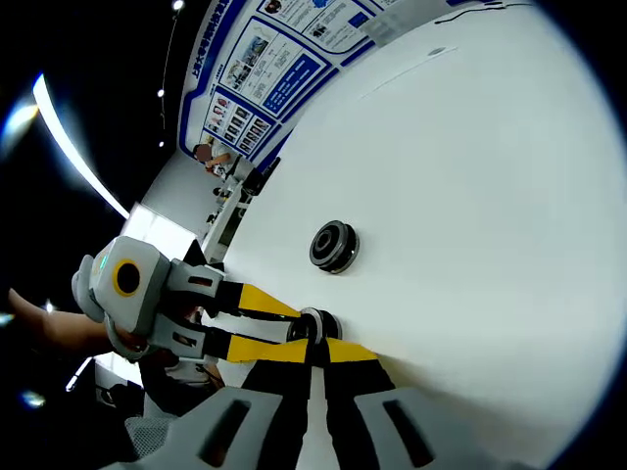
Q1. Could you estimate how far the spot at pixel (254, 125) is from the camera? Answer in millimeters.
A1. 2602 millimeters.

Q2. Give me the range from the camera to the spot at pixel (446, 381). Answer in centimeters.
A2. 6.7 centimeters.

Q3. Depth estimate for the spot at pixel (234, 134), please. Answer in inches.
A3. 111.7 inches.

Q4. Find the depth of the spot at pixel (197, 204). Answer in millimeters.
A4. 3709 millimeters.

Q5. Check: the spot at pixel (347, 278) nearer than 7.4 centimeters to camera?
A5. No.

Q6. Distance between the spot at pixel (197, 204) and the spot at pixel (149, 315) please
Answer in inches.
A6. 171.7 inches.

